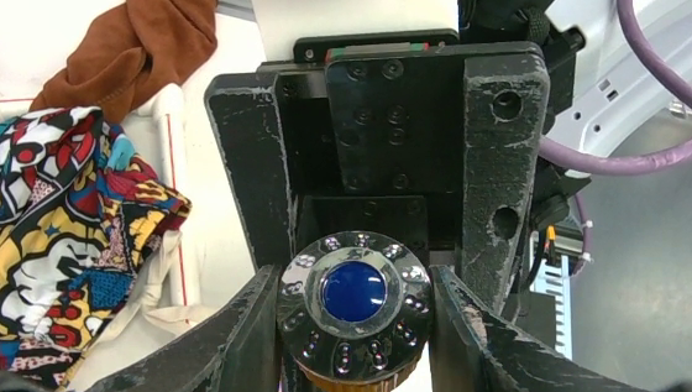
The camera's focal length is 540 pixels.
From the camera's viewpoint, the closer of the spot at column 204, row 204 and the spot at column 514, row 57 is the spot at column 514, row 57.
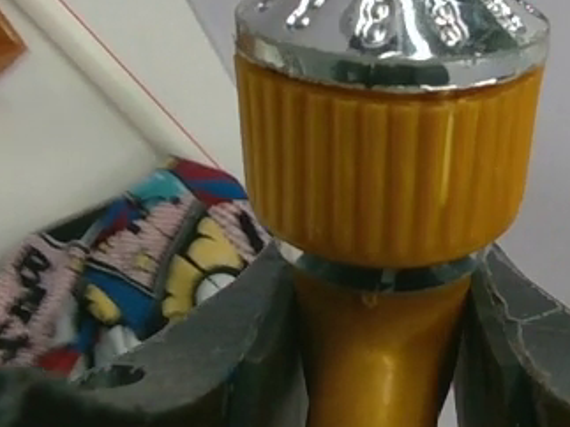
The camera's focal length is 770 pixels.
From the camera's viewpoint, the closer of the spot at column 120, row 247 and the spot at column 332, row 44 is the spot at column 332, row 44.
